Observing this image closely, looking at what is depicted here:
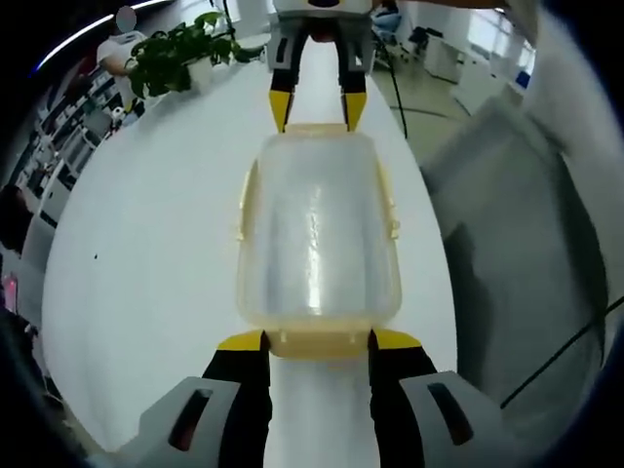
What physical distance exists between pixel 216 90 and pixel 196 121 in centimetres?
18.1

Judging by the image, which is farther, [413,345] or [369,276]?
[369,276]

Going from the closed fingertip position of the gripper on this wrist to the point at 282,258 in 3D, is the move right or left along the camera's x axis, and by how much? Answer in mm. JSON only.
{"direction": "left", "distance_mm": 31}

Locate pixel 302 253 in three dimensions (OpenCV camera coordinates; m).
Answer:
(-0.014, 0.018, 0.199)

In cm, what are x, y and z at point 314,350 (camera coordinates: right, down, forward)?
(-0.1, 6.9, 11.0)

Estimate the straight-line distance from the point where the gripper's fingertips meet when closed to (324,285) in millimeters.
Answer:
63

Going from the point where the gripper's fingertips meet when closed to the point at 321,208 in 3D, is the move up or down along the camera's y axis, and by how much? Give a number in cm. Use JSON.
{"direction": "up", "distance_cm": 7.9}

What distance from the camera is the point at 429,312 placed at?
0.187 m

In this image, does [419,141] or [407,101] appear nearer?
[419,141]

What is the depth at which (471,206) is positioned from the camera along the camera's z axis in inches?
8.67

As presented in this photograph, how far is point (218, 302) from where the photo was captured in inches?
7.86

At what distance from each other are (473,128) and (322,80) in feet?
1.294

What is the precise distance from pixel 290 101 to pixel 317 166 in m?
0.080

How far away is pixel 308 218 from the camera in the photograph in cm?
21.3

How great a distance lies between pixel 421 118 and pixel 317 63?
68.13 inches

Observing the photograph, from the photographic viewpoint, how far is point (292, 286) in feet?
0.612

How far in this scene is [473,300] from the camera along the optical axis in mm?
199

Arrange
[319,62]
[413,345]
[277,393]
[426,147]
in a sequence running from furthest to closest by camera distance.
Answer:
1. [426,147]
2. [319,62]
3. [277,393]
4. [413,345]

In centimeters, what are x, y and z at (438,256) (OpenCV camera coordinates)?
(14.4, 2.6, 21.4)

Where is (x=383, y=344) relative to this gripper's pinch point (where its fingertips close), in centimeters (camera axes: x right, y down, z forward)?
(3.5, 0.2, -3.8)

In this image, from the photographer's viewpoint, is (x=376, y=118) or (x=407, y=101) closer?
(x=376, y=118)

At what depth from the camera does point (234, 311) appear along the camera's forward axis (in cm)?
19.6

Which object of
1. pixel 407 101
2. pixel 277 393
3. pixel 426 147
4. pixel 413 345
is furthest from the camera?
pixel 407 101

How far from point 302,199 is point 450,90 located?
3510 mm

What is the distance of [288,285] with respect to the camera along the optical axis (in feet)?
0.613

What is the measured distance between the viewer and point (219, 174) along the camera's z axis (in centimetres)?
28.2

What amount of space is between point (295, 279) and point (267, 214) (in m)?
0.075
